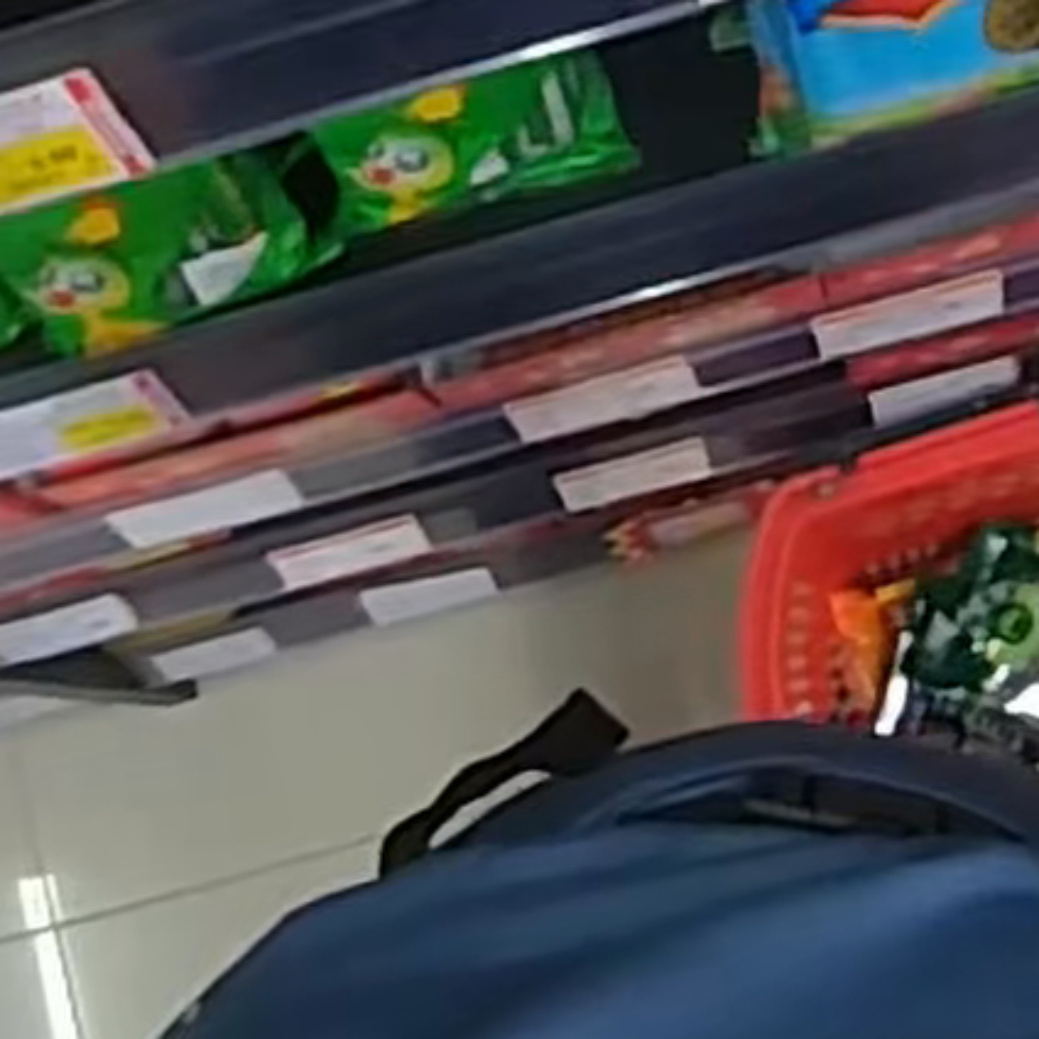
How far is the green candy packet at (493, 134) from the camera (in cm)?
68.7
